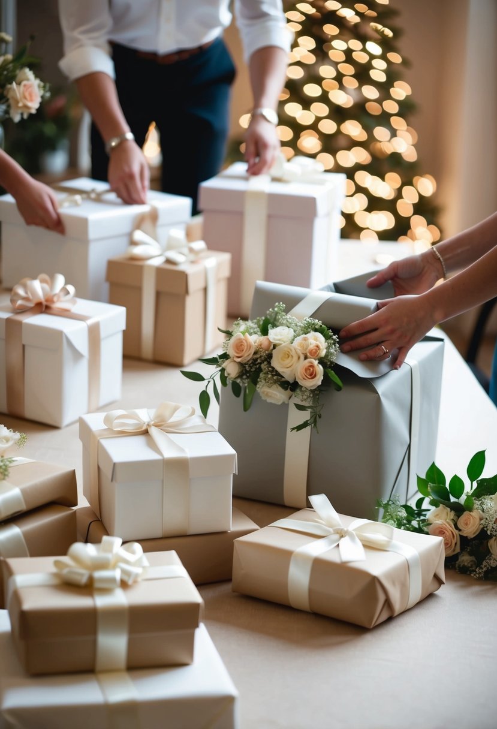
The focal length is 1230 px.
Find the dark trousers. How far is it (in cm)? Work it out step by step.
Location: (175, 113)
Endpoints: (175, 62), (193, 212)
Size in the image = √((193 − 175)² + (212 − 62)²) = 151 px
Actual size ≈ 39.7 cm
Depth = focal length × actual size / size in the image = 1230 × 39.7 / 151 = 323.4 cm
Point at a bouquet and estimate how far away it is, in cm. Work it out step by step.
Location: (274, 363)
Endpoints: (181, 370), (334, 358)
Size in the image = √((334 − 181)² + (370 − 358)²) = 153 px
Actual size ≈ 25.1 cm
Depth = focal length × actual size / size in the image = 1230 × 25.1 / 153 = 201.8 cm
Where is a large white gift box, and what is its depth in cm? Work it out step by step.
Location: (156, 472)
Endpoints: (84, 448), (231, 497)
Size in the image = √((231 − 84)² + (497 − 448)²) = 155 px
Actual size ≈ 23.7 cm
Depth = focal length × actual size / size in the image = 1230 × 23.7 / 155 = 188.1 cm
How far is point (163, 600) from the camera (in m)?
1.62
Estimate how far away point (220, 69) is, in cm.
324.1
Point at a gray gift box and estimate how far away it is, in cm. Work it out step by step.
Location: (348, 424)
Endpoints: (253, 499), (435, 330)
Size in the image = √((435 − 253)² + (499 − 330)²) = 248 px
Actual size ≈ 41.6 cm
Depth = focal length × actual size / size in the image = 1230 × 41.6 / 248 = 206.3 cm
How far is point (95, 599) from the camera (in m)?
1.60
